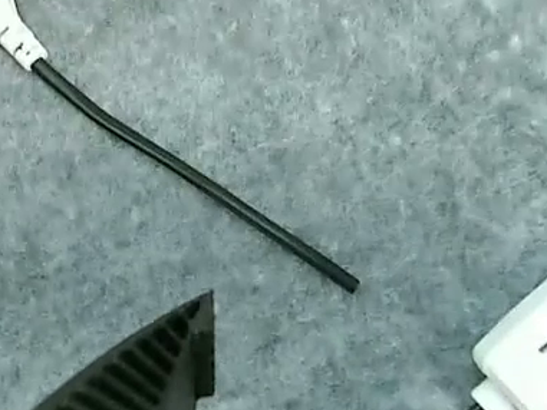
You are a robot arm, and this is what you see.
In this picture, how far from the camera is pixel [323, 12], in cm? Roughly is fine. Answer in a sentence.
From where the picture was taken, pixel [323, 12] is about 21 cm away.

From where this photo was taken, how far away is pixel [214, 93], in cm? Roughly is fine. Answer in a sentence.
The camera is separated from pixel [214, 93] by 21 cm.

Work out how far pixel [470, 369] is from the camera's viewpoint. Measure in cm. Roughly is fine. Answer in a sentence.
By my estimate, pixel [470, 369] is 20 cm from the camera.

